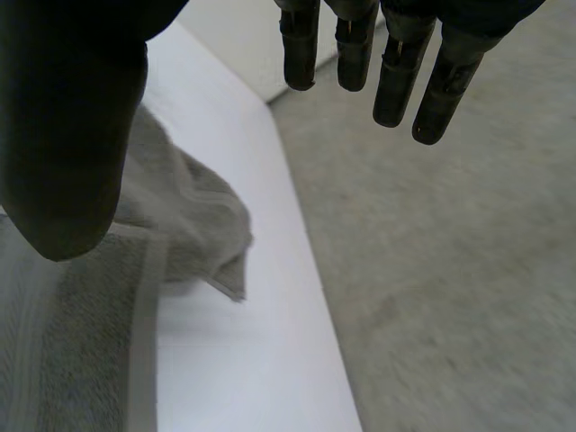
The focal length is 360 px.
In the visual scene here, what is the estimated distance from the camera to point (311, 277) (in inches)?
26.10

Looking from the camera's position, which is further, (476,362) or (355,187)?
(355,187)

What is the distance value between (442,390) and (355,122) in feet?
1.730

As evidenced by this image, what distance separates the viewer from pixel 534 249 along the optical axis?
511mm

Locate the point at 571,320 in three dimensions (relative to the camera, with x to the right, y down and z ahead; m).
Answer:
(0.377, 0.142, 0.463)

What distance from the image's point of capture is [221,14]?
70.9 centimetres

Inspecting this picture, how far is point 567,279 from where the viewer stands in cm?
47.8

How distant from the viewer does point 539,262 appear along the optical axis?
0.502 metres

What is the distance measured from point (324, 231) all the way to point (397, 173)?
0.596 ft

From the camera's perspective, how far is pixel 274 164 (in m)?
0.773

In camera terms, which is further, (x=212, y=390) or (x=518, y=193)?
(x=518, y=193)

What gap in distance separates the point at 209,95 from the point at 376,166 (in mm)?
348

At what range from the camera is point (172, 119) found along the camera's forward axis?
514 millimetres

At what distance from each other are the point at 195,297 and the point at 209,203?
10.5 cm

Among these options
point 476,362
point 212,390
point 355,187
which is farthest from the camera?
point 355,187

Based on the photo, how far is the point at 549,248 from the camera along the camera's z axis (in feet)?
1.644

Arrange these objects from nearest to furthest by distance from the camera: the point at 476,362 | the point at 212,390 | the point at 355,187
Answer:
the point at 212,390
the point at 476,362
the point at 355,187

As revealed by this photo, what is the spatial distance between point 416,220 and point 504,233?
136mm

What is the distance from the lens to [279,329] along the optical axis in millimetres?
501

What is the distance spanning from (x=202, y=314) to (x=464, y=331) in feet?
1.281

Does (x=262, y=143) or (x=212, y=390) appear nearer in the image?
(x=212, y=390)

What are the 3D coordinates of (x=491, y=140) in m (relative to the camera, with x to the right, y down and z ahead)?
(0.350, -0.122, 0.595)

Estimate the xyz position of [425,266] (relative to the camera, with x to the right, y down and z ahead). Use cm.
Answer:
(23.3, 9.0, 58.9)
